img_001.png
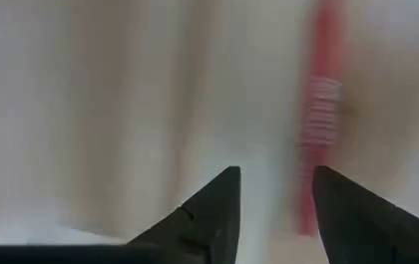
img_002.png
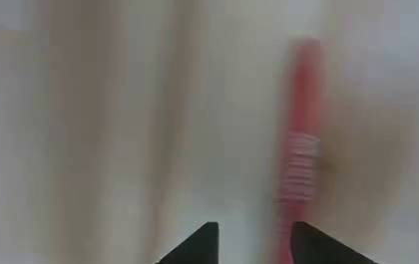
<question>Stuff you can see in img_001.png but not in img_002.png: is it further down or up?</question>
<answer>Down</answer>
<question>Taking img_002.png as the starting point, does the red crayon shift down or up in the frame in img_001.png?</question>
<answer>Up</answer>
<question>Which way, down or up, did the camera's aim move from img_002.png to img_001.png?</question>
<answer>Down</answer>
